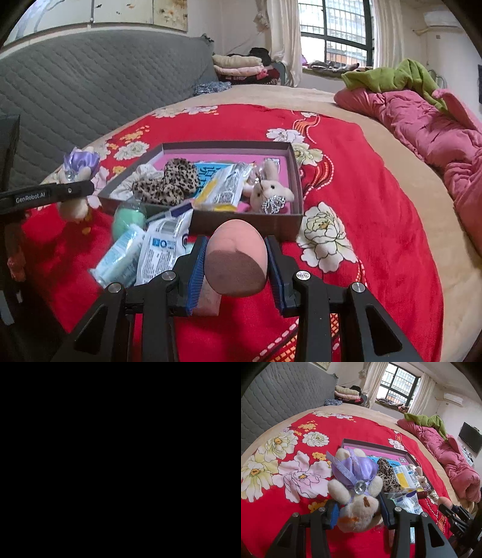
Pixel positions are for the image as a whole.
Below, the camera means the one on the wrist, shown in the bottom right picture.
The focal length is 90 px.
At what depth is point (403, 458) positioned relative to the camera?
0.400 m

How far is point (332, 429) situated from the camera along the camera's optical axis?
15.81 inches

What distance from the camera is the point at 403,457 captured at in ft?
1.342

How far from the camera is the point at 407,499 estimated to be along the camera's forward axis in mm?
183

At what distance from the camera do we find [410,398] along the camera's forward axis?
2464 mm

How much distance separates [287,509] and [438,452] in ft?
3.459

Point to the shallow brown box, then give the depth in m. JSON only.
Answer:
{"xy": [376, 446], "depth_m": 0.367}

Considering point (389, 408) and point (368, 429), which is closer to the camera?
point (368, 429)

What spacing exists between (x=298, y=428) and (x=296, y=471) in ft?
0.819

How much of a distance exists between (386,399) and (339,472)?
379.5 cm

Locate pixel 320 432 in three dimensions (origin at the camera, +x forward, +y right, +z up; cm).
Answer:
(35.3, -17.3, 15.4)

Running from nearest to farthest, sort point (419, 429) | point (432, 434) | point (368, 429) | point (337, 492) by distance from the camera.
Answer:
1. point (337, 492)
2. point (368, 429)
3. point (432, 434)
4. point (419, 429)

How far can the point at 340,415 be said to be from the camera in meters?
0.572

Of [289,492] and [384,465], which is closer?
[289,492]

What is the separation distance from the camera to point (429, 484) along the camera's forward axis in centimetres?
25.8

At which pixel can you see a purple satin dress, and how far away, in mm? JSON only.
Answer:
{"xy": [367, 467], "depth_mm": 101}

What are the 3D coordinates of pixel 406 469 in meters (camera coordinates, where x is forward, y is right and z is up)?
(0.274, 0.148, -0.005)

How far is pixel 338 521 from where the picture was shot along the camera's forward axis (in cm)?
8.8

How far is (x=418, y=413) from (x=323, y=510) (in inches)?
138.37
